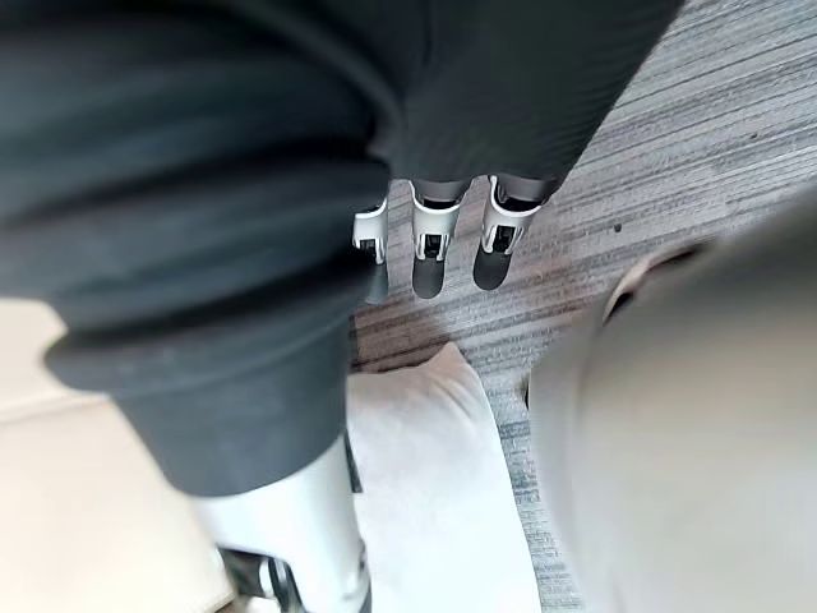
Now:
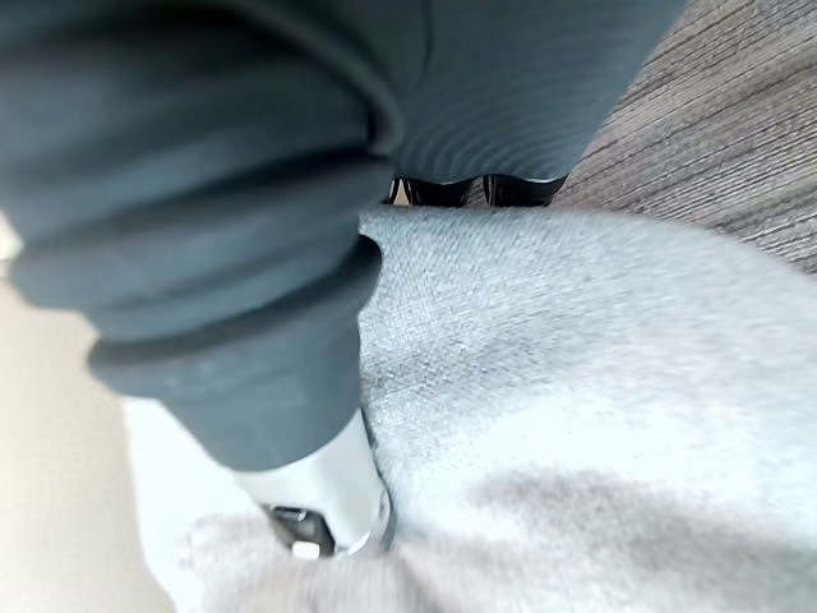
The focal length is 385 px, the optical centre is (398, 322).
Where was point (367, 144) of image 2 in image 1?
on the gripper
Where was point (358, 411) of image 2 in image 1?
on the gripper
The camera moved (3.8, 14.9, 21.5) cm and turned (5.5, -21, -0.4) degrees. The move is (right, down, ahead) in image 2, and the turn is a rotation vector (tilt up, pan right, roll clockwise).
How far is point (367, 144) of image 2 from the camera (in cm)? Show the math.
Match in image 1: it moves with the camera, so can't triangulate
Depth by eye ≈ 6.8 cm
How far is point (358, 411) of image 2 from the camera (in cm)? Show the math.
Match in image 1: it moves with the camera, so can't triangulate
Depth by eye ≈ 8.0 cm
